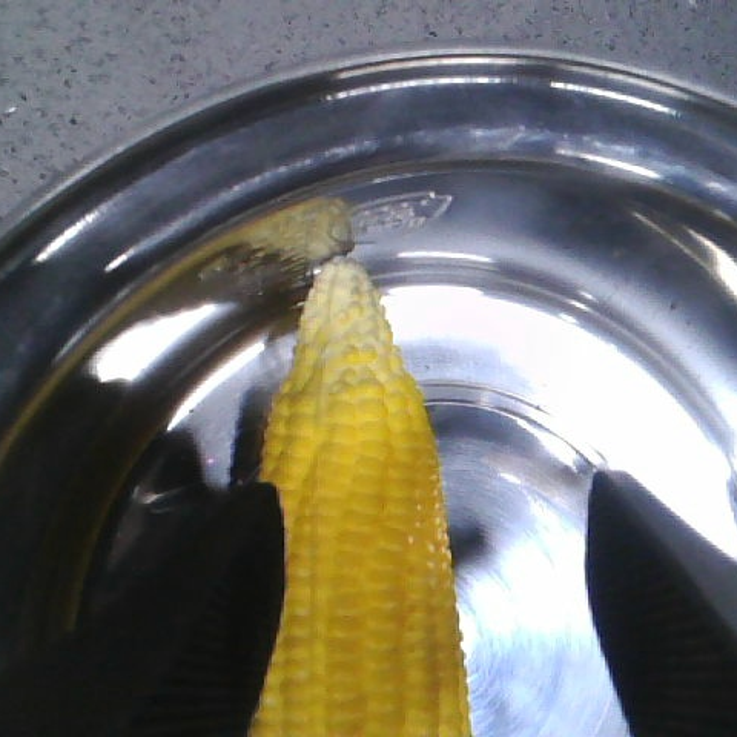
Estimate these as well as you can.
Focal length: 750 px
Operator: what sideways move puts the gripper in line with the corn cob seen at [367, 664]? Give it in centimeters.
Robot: 1.3 cm to the left, more or less.
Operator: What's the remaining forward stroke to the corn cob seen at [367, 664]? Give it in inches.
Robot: The corn cob seen at [367, 664]: 0.5 in.
